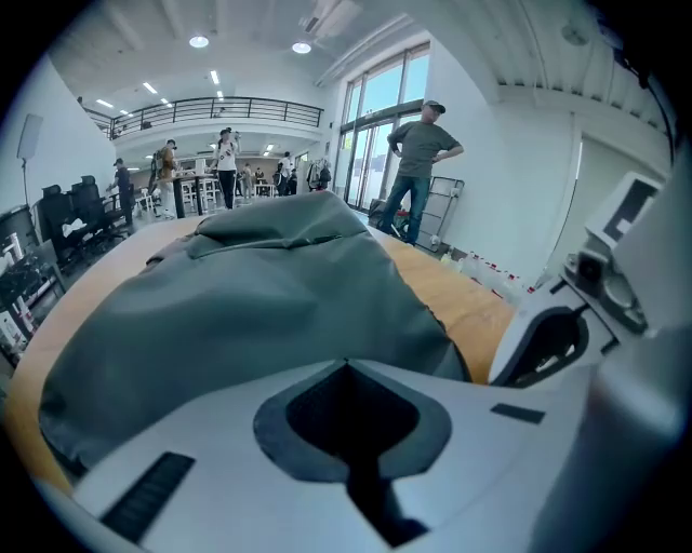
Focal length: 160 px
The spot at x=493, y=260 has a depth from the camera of 175 cm.
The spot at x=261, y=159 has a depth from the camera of 524 cm.
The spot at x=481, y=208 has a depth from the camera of 174 cm.
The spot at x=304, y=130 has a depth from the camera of 443 cm.
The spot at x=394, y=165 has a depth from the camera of 318 cm.
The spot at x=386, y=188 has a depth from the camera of 351 cm.
